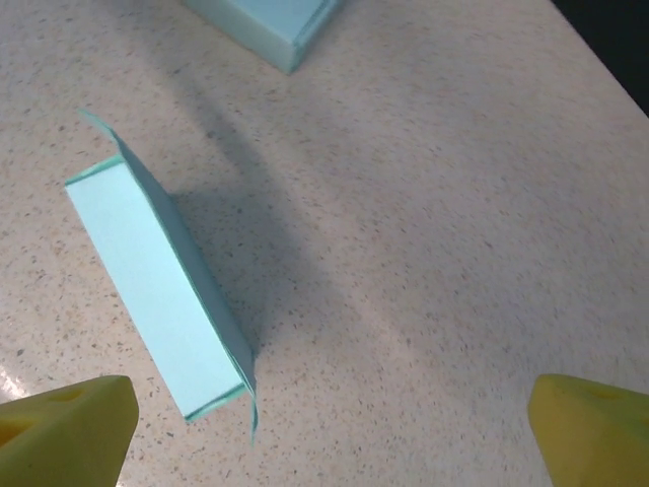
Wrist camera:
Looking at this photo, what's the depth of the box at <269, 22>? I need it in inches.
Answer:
13.0in
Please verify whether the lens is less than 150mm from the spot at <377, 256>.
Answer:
no
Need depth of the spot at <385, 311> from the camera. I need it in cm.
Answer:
35.8cm
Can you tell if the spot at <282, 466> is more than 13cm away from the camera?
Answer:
yes
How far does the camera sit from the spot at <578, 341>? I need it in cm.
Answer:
40.2cm
